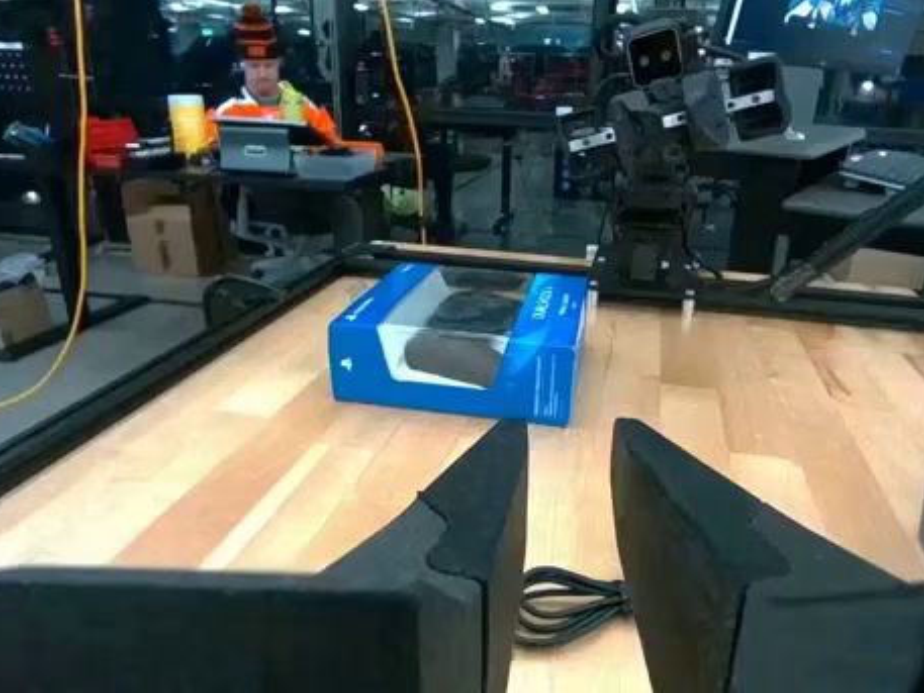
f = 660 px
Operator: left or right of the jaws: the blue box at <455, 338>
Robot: left
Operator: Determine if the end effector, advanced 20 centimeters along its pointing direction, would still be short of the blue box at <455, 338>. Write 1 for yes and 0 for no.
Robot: 1
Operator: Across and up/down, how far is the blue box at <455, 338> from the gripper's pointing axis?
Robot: left: 5.1 centimeters and down: 11.1 centimeters
